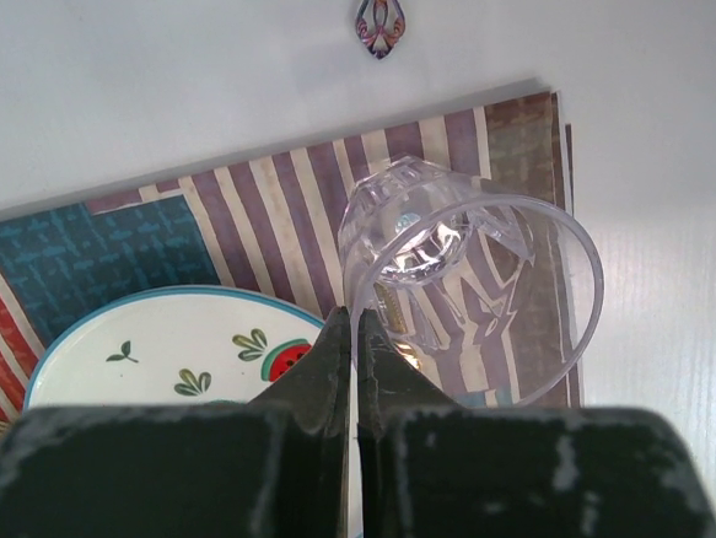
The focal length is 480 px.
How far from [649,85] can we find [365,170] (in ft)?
0.44

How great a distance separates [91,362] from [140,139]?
0.12m

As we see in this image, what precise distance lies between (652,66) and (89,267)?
0.28 metres

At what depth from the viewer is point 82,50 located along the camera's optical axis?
20.2cm

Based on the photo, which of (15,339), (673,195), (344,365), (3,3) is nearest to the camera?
(344,365)

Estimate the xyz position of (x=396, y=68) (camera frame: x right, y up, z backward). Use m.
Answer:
(0.017, 0.088, -0.206)

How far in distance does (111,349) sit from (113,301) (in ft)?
0.12

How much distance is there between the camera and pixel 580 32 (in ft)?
0.66

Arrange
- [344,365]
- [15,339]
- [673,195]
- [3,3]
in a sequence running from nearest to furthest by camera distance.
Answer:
[344,365]
[3,3]
[673,195]
[15,339]

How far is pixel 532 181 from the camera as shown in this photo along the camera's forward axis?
224mm

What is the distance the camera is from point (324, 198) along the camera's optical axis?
0.23m

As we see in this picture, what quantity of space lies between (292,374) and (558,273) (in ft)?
0.61

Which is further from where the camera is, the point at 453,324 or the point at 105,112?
the point at 453,324

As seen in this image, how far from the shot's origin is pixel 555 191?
0.23m

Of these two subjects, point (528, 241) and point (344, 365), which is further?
point (528, 241)

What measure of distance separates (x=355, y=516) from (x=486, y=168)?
16.5 centimetres

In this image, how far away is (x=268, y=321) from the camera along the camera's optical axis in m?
0.24

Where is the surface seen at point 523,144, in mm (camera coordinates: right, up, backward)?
(76, 57, -216)

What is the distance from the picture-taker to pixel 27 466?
0.106ft

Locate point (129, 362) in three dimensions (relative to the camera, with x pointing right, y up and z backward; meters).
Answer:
(-0.121, -0.050, -0.254)

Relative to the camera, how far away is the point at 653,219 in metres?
0.24

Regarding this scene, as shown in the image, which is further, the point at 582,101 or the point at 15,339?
the point at 15,339

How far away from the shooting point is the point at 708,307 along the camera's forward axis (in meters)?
0.26
